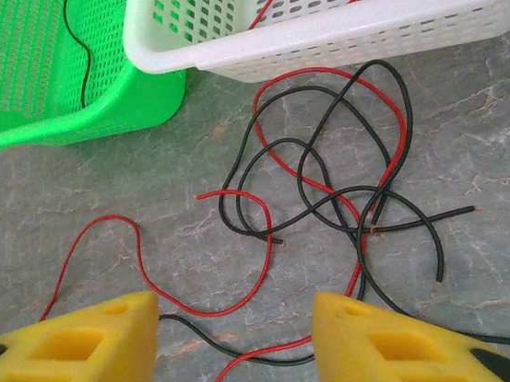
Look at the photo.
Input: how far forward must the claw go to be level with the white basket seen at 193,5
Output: 0.238 metres.
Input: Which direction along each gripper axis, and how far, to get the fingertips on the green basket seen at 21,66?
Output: Left 0.248 metres, then up 0.003 metres, then forward 0.358 metres.
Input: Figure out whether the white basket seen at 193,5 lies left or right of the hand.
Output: Left.
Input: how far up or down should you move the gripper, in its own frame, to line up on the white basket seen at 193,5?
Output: Up 0.068 metres.
